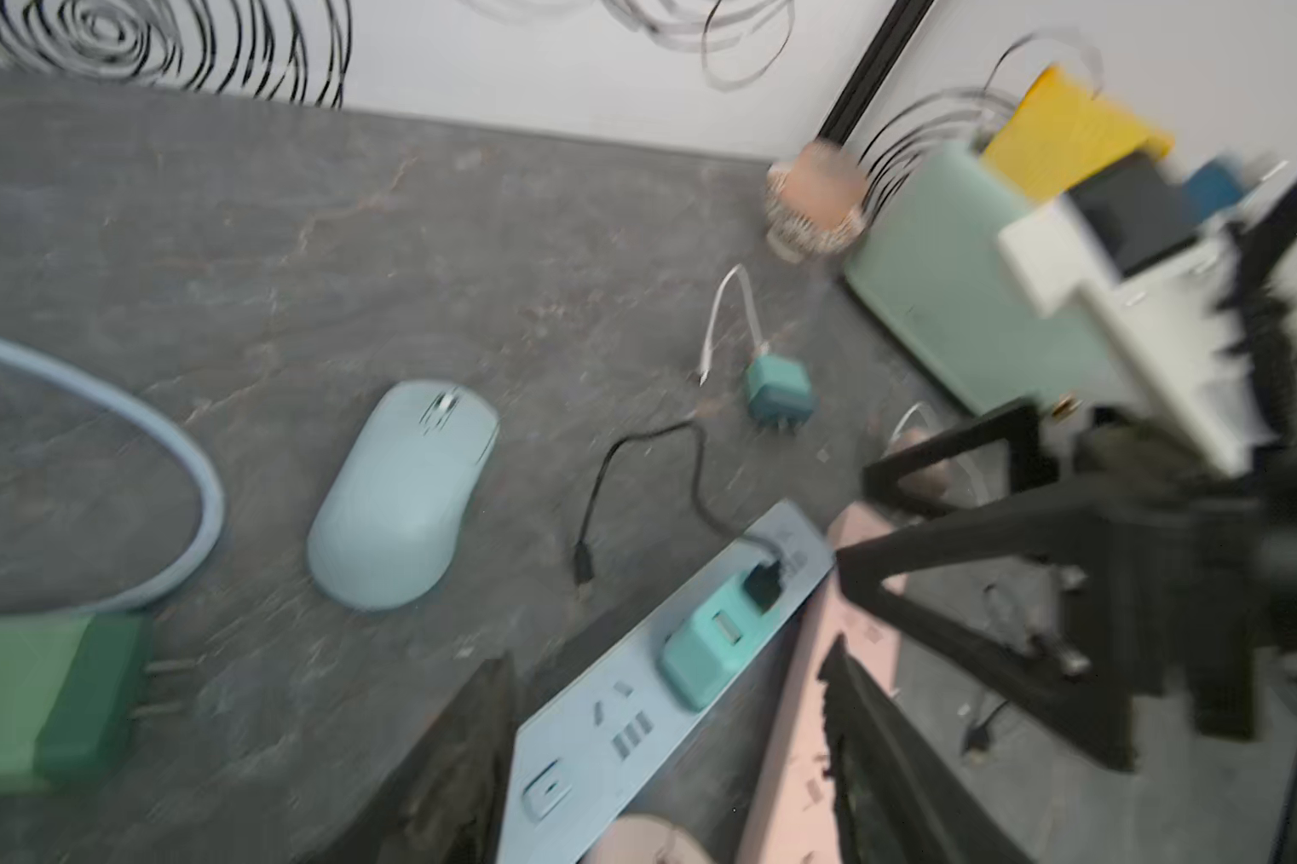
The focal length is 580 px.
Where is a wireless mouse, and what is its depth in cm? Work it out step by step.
Position in the image: (383, 532)
Edge pixels: (342, 465), (459, 523)
Size in the image = √((459 − 342)² + (523 − 465)²) = 131 px
Actual size ≈ 5.5 cm
Distance = focal length × actual size / size in the image = 580 × 5.5 / 131 = 24.4 cm
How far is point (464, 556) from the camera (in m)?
0.28
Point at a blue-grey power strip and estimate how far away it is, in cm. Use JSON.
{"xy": [594, 745], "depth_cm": 22.1}
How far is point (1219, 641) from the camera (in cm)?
14.4
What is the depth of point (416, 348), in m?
0.34
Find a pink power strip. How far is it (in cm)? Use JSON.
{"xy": [792, 812], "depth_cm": 23.4}
